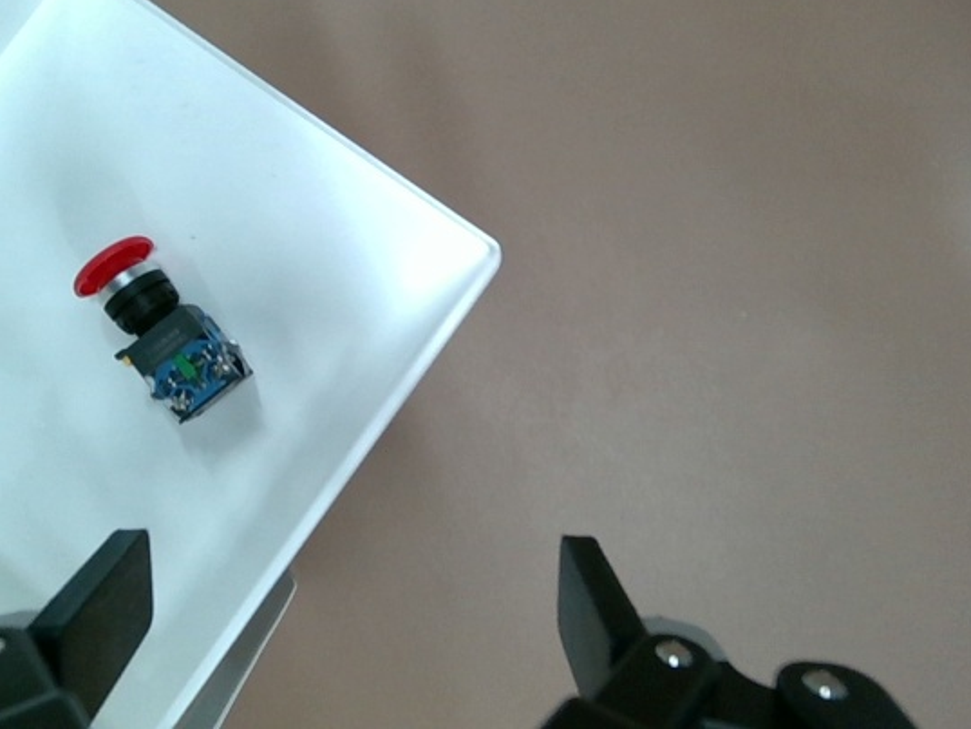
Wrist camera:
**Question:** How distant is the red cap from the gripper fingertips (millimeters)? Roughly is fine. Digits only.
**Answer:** 196

